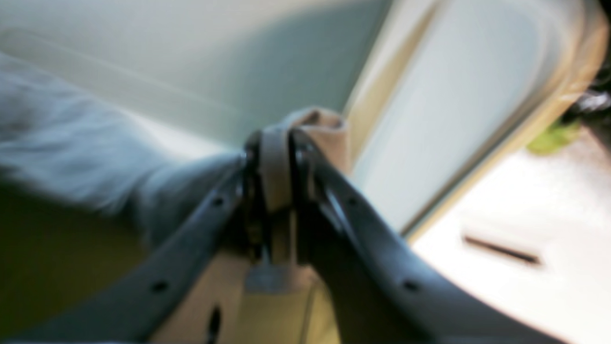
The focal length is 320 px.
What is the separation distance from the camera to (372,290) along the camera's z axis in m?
0.06

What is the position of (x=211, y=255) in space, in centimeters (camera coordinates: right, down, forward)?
(-2.0, 1.8, 6.6)

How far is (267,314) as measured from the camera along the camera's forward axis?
0.48m

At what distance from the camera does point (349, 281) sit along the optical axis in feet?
0.24

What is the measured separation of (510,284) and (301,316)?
516mm

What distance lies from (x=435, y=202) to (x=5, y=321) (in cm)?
51.0

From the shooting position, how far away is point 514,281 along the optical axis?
73.8cm

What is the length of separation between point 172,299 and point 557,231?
1.14m

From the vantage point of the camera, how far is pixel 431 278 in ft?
0.20

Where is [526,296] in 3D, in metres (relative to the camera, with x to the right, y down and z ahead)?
(0.483, 0.273, 0.715)

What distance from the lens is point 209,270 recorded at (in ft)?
0.21

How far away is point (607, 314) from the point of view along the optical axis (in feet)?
2.50

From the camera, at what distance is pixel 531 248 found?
2.734 feet

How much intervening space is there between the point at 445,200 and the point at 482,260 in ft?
1.86

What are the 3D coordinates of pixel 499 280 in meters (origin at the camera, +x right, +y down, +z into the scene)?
(0.429, 0.241, 0.722)

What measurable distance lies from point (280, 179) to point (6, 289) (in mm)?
479

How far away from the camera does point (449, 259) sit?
71.9 cm
